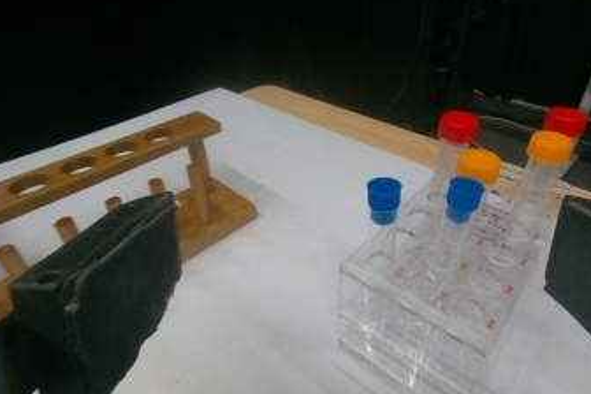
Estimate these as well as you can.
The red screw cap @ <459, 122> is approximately 2.1 centimeters in width.
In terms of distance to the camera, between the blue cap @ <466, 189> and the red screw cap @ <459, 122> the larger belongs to the red screw cap.
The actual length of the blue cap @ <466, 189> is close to 2.2 centimeters.
